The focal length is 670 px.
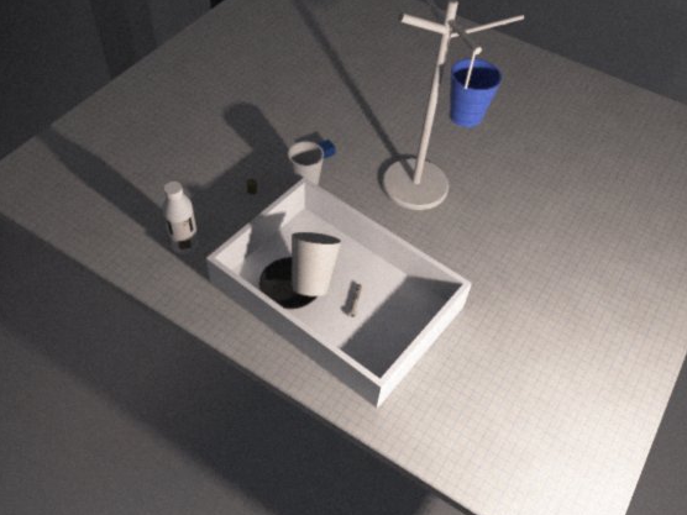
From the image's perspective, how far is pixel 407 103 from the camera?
1.551m

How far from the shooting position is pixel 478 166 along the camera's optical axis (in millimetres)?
1437

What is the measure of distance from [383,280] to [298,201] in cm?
23.1

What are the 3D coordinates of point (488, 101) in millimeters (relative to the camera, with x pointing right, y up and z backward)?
(244, 261, -1133)

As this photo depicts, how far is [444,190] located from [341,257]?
0.886 ft

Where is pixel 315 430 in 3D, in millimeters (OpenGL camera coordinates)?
(-79, -490, -1881)

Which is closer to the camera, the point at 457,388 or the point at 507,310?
the point at 457,388

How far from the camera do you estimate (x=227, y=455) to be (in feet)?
5.980

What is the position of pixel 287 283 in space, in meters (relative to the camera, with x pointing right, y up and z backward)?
(-0.102, -0.047, -1.215)

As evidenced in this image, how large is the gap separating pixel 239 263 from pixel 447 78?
0.729 metres

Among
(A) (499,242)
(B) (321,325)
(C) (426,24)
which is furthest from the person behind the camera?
(A) (499,242)

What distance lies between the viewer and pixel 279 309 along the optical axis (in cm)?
109.9

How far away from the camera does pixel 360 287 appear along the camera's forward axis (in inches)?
47.62

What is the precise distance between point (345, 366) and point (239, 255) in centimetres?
30.9

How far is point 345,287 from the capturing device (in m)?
1.222

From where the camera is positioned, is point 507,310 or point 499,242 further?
point 499,242

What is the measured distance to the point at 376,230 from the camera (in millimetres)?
1222

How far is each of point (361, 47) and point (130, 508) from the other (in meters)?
1.320

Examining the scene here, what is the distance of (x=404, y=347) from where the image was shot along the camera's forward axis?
115.1 cm

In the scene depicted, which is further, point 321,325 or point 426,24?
point 321,325

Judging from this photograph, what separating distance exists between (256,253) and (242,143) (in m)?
0.304

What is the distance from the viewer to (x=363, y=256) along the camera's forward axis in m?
1.268

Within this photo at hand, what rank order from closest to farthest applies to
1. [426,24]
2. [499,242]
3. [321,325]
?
[426,24] < [321,325] < [499,242]
